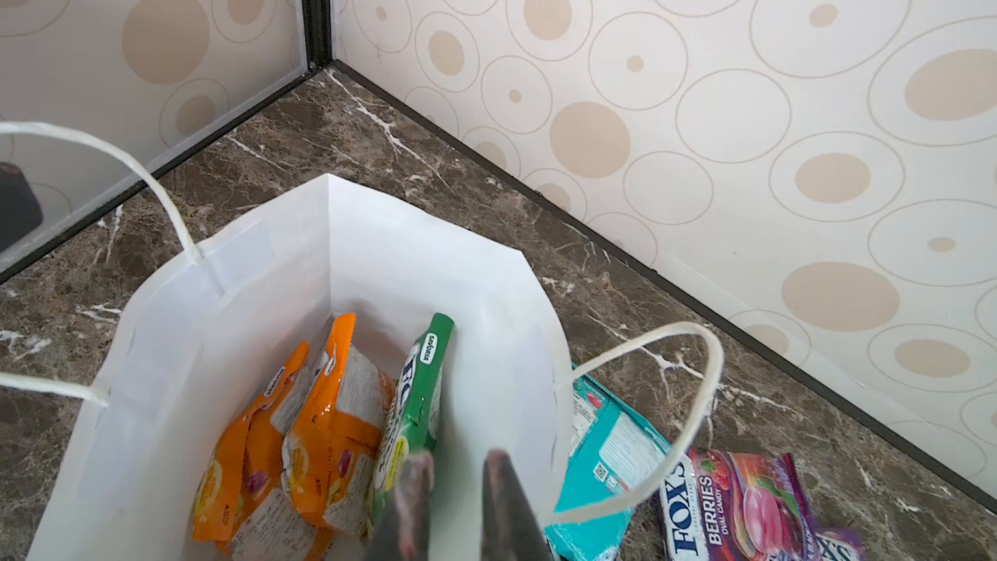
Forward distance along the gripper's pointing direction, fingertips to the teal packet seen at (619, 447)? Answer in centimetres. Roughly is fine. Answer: 23 cm
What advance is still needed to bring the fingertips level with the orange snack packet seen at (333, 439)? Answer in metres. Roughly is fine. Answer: 0.15 m
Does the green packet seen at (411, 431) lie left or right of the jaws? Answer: Left
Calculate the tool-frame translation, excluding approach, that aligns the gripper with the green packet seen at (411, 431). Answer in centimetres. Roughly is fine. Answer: 3 cm to the left and 15 cm down
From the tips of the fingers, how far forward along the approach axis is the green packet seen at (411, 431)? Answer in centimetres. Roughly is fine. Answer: 14 cm
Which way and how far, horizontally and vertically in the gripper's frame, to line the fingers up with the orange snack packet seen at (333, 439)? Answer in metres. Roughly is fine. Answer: 0.08 m to the left and 0.17 m down
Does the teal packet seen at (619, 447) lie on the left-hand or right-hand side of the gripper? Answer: Right
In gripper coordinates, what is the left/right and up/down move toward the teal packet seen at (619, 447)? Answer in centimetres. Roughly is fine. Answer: 16 cm to the right and 28 cm down
